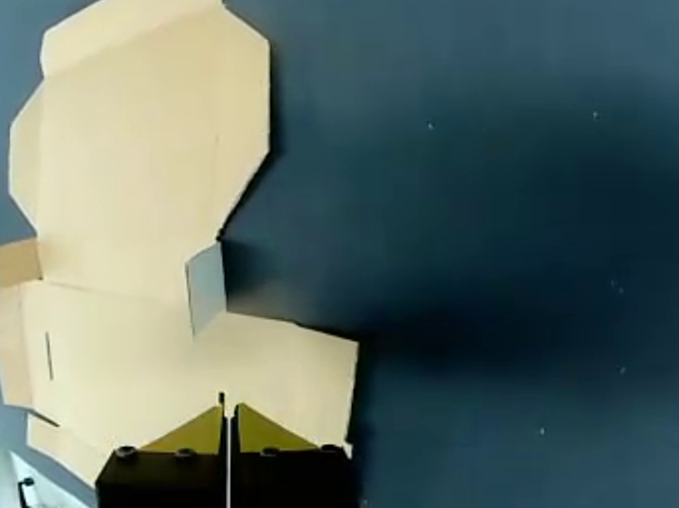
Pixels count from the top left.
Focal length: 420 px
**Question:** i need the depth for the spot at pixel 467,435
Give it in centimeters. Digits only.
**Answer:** 17.2

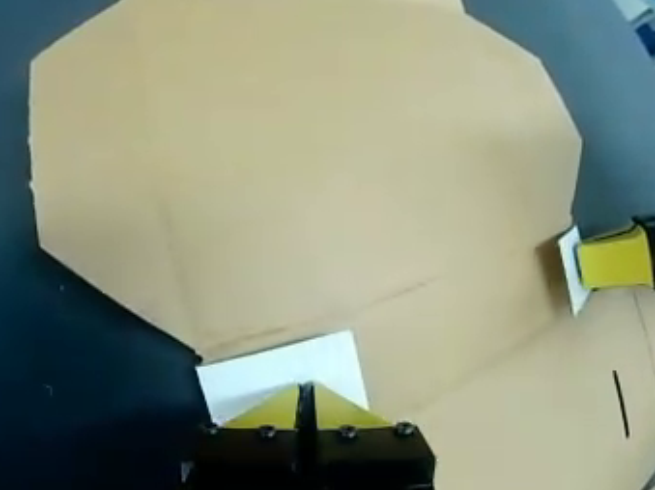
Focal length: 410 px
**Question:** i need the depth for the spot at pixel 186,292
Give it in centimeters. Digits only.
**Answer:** 10.8

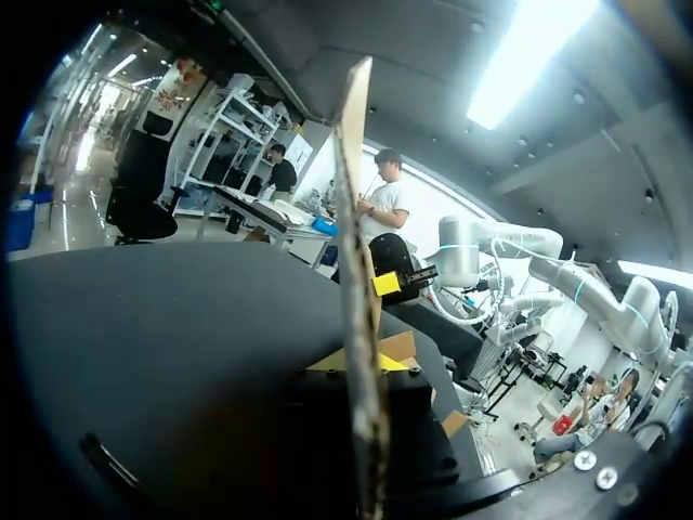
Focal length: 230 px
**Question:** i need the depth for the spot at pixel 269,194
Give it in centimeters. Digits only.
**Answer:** 355.9

